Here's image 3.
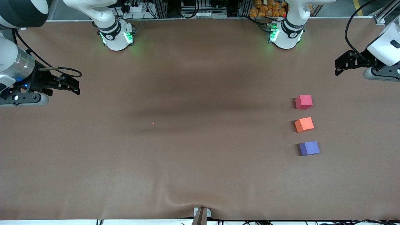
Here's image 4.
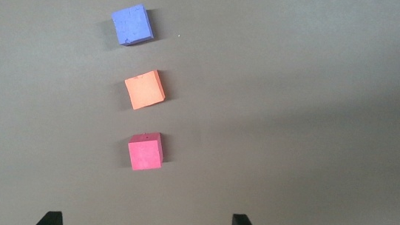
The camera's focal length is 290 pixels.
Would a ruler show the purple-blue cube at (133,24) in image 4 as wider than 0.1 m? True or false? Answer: False.
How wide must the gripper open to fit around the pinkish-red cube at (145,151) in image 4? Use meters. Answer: Roughly 0.067 m.
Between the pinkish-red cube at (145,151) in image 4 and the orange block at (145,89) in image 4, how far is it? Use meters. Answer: Roughly 0.123 m.
